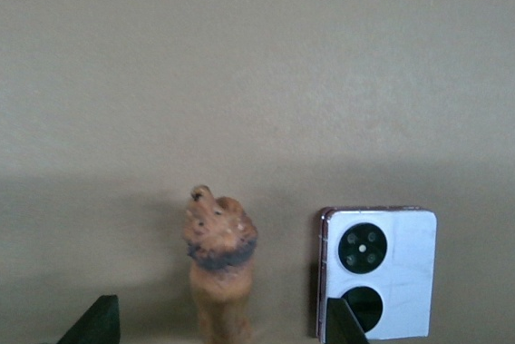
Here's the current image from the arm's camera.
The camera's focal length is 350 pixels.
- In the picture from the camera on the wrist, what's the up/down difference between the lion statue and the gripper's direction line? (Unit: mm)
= up 20
